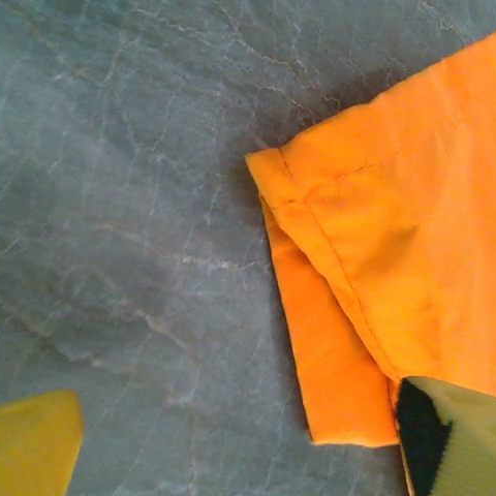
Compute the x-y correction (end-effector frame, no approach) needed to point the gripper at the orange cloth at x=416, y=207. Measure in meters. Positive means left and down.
(-0.067, -0.020)
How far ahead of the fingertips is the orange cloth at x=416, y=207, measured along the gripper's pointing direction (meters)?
0.075
